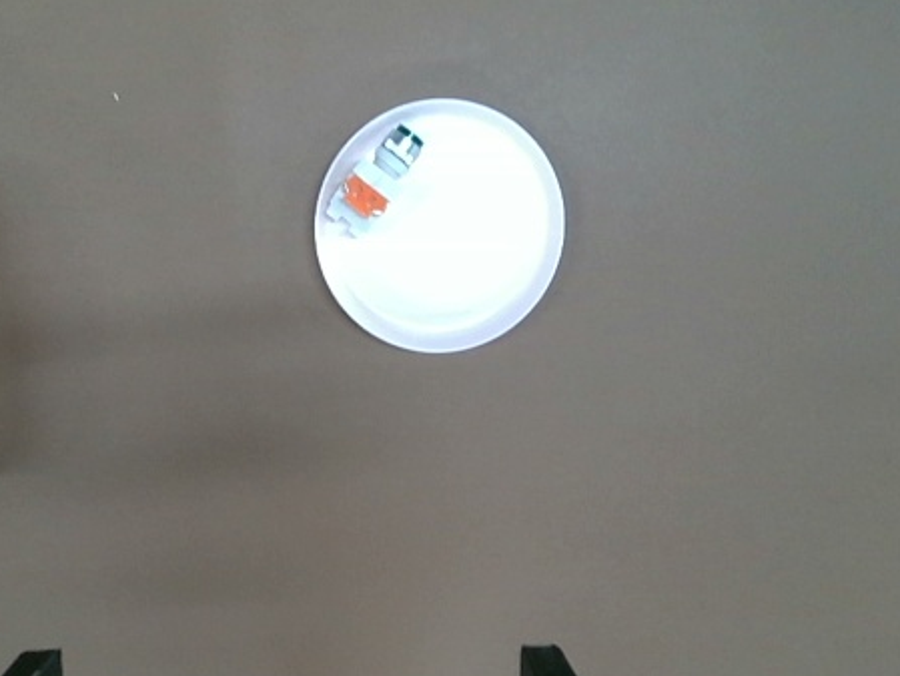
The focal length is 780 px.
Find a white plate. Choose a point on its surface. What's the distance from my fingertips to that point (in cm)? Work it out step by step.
Where the fingertips would meet: at (291, 663), depth ≈ 16.4 cm
White plate: at (462, 255), depth ≈ 59.3 cm
Forward = object depth - fingertip depth = 59.3 - 16.4 = 42.9 cm
Right of the fingertips ≈ 10.2 cm
Down from the fingertips ≈ -15.5 cm
Straight-line distance = √(forward² + right² + down²) = √(42.9² + 10.2² + (-15.5)²) = 46.7 cm
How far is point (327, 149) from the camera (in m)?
0.581
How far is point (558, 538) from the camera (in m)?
0.645
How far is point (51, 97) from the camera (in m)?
0.577
